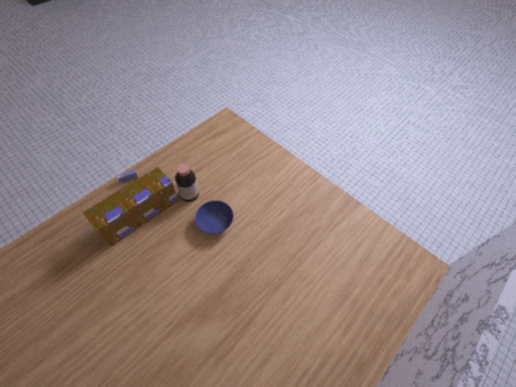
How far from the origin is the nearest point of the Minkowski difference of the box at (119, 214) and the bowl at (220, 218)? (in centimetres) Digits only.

8

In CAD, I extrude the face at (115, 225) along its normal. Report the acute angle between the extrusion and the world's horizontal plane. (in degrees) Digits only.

1

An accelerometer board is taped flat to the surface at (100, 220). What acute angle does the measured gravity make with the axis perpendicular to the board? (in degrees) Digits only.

1

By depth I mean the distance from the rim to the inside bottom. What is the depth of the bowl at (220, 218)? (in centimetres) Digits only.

3

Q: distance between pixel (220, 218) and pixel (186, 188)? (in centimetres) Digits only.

12

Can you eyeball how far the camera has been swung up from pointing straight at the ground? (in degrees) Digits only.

34

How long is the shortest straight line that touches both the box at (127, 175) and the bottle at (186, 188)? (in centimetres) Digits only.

14

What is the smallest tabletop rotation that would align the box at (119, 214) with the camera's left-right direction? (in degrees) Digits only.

44

